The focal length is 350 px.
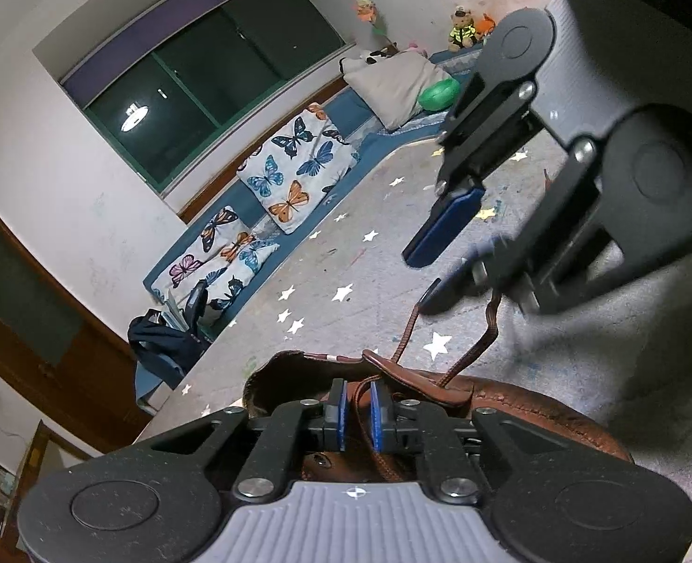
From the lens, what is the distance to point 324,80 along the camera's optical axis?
2.451m

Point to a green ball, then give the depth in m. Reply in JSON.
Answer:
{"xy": [438, 94], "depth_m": 1.615}

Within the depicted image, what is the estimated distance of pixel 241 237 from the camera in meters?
1.709

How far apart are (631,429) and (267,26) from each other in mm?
3163

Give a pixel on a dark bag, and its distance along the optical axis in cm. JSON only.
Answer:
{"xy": [164, 344], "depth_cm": 110.7}

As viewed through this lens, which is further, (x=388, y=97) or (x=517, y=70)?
(x=388, y=97)

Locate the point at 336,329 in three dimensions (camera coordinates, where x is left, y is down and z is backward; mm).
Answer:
(10, 49, -352)

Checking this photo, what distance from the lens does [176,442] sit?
2.94 inches

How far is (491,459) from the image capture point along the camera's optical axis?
0.229 feet

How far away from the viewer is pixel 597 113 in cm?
7.3

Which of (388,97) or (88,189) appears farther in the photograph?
(388,97)

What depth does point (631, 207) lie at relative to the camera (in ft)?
0.212

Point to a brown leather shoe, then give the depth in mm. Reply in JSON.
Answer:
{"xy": [520, 404], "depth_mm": 145}

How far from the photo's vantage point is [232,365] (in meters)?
0.443

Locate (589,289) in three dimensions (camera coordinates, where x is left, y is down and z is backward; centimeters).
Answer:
(-6.7, 0.1, -7.9)

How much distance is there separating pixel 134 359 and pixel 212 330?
97.4 centimetres

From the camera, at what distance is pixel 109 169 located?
5.030ft

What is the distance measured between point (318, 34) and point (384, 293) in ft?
9.953

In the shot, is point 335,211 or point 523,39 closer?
point 523,39

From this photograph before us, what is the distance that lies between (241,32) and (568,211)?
303.9 centimetres
